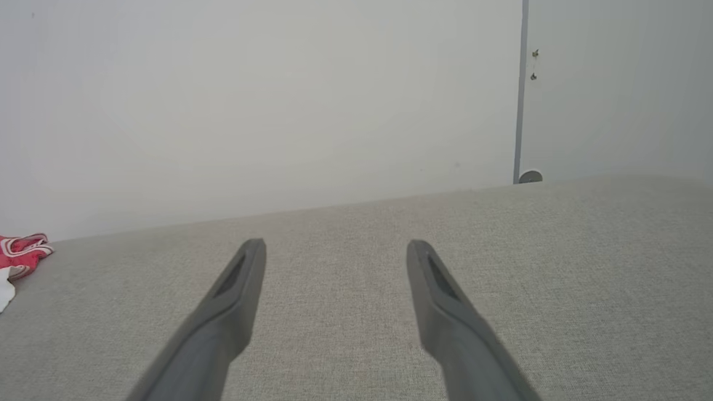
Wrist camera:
Query: Guess how far the surface at (198, 29) is from the lens.
A: 93cm B: 55cm
Result: B
Query: When you look at this picture and think about how far things are from the camera, which would you say is nearer, the surface at (55, 14) or the surface at (105, 216)?
A: the surface at (105, 216) B: the surface at (55, 14)
Result: B
Query: Which one is deeper in the image, the surface at (291, 395) or the surface at (431, 298)?
A: the surface at (431, 298) B: the surface at (291, 395)
Result: B
